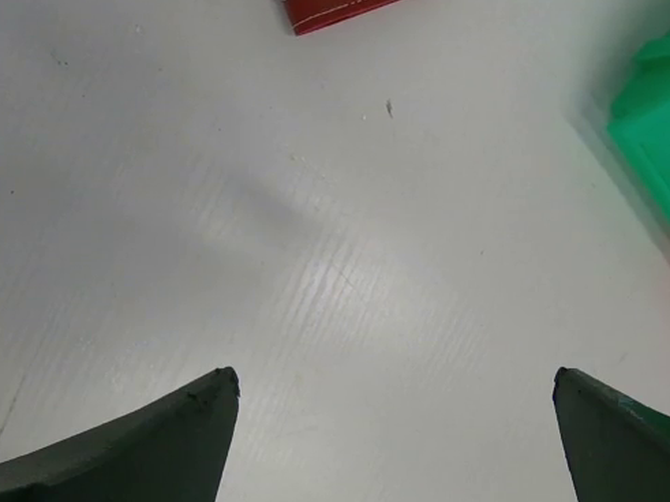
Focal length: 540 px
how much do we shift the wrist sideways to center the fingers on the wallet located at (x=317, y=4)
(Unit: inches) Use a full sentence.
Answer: The left/right displacement of the wallet located at (x=317, y=4) relative to the tool tip is 1.2 in left.
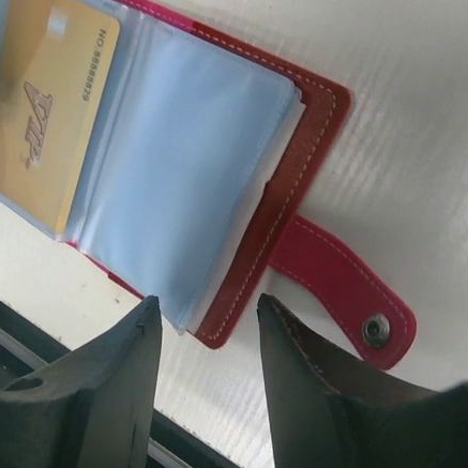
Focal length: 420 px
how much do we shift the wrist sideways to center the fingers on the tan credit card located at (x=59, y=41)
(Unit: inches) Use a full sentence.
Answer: The left/right displacement of the tan credit card located at (x=59, y=41) relative to the tool tip is 2.2 in left.
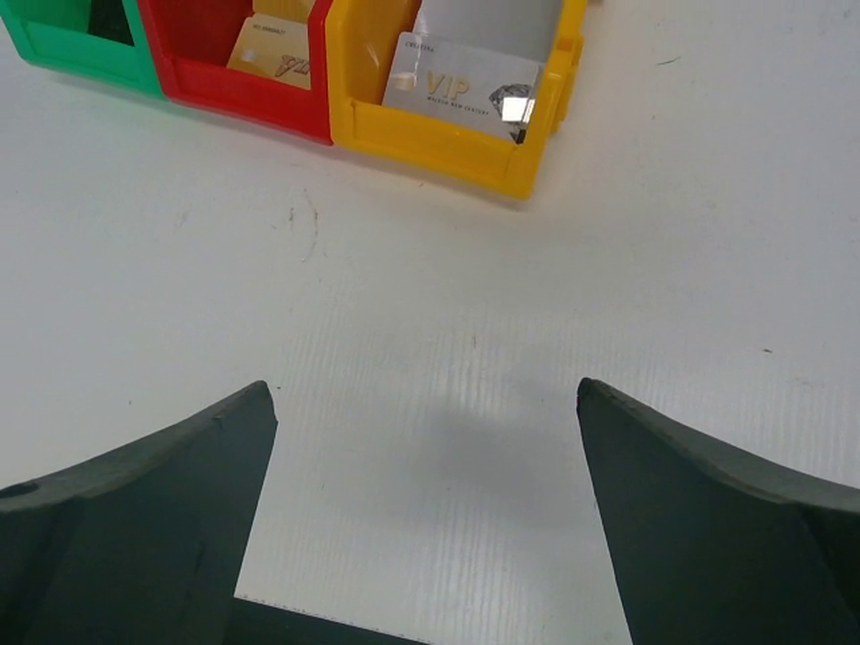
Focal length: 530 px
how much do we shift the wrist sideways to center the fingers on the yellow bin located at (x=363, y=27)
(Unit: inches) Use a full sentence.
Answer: The left/right displacement of the yellow bin located at (x=363, y=27) relative to the tool tip is 1.4 in left.
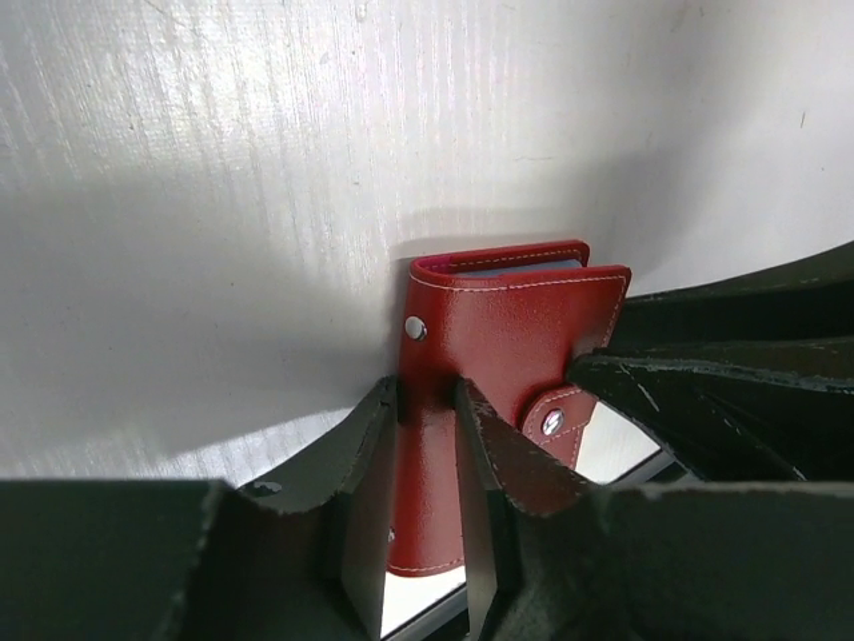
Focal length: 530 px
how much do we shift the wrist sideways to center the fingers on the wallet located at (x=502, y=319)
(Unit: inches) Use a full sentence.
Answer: The left/right displacement of the wallet located at (x=502, y=319) relative to the tool tip is 0.8 in right.
